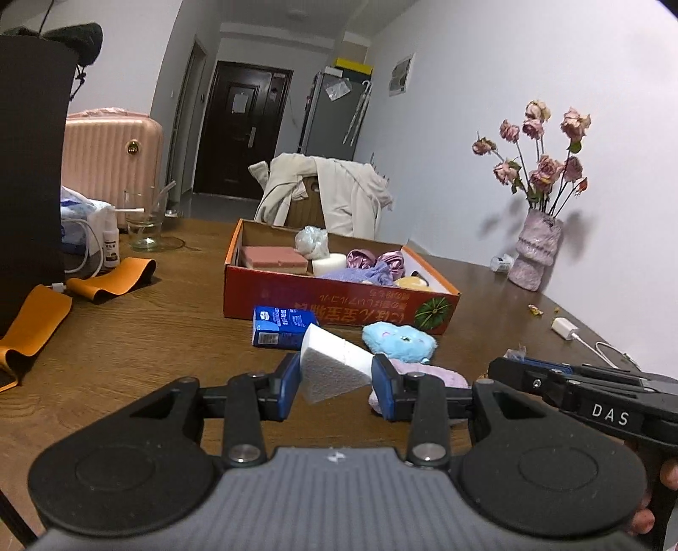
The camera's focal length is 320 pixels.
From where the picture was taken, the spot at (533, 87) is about 0.87 m away.
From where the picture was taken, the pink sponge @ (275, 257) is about 0.51 m away.
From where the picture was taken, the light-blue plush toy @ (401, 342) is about 0.35 m away.
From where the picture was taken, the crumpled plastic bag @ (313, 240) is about 0.54 m away.
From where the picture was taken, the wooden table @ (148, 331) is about 0.31 m away.
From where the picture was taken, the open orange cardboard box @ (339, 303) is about 0.40 m away.
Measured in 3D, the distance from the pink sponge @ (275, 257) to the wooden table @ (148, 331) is 0.25 m.
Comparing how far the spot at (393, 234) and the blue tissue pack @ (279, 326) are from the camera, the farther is the spot at (393, 234).
